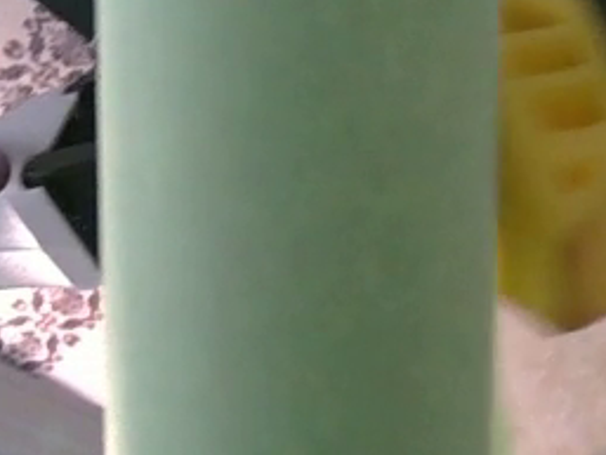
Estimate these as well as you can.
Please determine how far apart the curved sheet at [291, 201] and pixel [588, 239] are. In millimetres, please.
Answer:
82
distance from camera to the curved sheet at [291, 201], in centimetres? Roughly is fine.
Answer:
5
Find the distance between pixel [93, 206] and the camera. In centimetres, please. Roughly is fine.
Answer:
31
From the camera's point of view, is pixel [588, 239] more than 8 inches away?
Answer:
no
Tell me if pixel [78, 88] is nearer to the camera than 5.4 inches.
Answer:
no
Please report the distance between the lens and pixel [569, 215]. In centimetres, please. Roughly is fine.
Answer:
12
